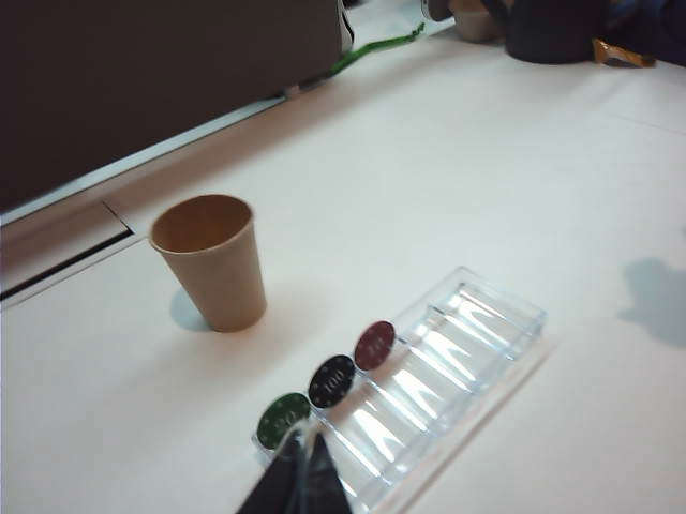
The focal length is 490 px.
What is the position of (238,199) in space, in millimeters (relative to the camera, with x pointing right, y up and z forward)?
(-86, 45, 370)

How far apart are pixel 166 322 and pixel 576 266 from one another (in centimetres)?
34.7

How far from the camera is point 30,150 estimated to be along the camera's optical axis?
0.52 meters

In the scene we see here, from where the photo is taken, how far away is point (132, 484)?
30.7cm

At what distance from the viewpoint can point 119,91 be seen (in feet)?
1.83

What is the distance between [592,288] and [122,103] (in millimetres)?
529

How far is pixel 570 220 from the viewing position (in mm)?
455

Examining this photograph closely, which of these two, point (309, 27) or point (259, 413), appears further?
point (309, 27)

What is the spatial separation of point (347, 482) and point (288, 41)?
58.7cm

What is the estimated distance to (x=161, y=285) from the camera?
17.63 inches

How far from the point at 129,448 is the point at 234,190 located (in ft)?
1.02

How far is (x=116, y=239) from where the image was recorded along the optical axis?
0.51 metres

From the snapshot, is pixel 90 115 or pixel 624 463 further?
pixel 90 115

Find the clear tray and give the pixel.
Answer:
(482, 322)

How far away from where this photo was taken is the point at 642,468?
281 mm

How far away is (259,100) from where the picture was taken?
0.69 metres

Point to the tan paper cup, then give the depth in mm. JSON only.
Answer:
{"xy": [211, 262], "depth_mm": 337}

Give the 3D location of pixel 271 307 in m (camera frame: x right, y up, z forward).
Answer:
(-0.068, -0.042, 0.412)

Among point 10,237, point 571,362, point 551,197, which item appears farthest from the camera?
point 10,237
